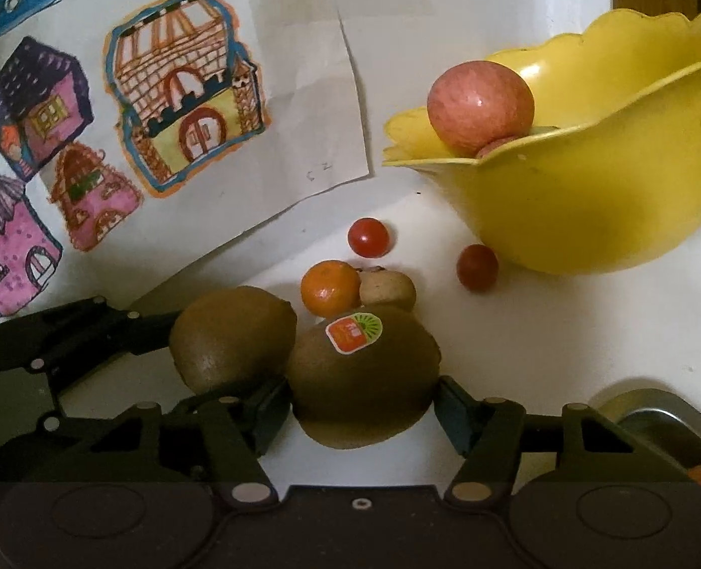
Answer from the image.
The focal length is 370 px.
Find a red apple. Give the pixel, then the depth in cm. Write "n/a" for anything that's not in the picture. column 481, row 99, 18.0 cm
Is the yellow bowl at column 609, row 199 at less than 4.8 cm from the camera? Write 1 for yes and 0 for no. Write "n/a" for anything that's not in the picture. 0
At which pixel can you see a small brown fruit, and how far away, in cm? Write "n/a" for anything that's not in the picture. column 388, row 290, 18.7 cm
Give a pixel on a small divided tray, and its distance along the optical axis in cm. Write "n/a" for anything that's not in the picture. n/a
